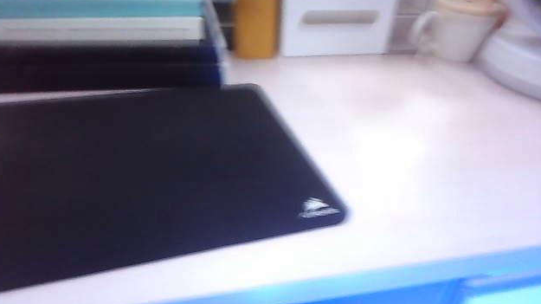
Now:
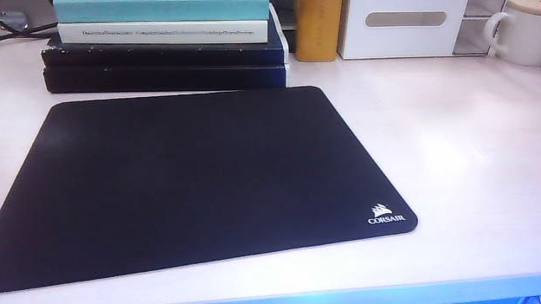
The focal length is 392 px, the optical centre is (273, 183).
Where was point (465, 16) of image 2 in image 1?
[398, 15]
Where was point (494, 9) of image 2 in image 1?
[424, 8]
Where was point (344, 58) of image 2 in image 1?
[282, 55]
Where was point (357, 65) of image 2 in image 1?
[295, 60]
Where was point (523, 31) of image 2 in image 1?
[451, 29]
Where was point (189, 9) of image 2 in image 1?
[119, 4]
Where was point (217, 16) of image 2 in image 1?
[150, 12]
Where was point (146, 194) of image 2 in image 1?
[72, 198]
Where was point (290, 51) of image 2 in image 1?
[229, 48]
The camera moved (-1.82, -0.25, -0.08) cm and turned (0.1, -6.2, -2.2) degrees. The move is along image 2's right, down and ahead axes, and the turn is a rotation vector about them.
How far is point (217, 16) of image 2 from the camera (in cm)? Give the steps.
Match in image 1: (150, 12)
Lens distortion: small
Corrected for the turn = (150, 12) rotated by (-0.1, 6.2, 2.2) degrees = (202, 14)
Disparity in x = 202 − 217 = -15 px
Pixels from centre = 202 − 273 = -71 px
Depth = (focal length × move right − pixels from centre × move ahead) / disparity = (392 × (-1.82) − (-71) × (-0.08)) / (-15) = (-713.44 − 5.68) / (-15) = -719.12 / (-15) = 47.9 cm
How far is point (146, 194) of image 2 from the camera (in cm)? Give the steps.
Match in image 1: (72, 198)
Lens distortion: small
Corrected for the turn = (72, 198) rotated by (-0.1, 6.2, 2.2) degrees = (123, 191)
Disparity in x = 123 − 146 = -23 px
Pixels from centre = 123 − 273 = -150 px
Depth = (focal length × move right − pixels from centre × move ahead) / disparity = (392 × (-1.82) − (-150) × (-0.08)) / (-23) = (-713.44 − 12) / (-23) = -725.44 / (-23) = 31.5 cm
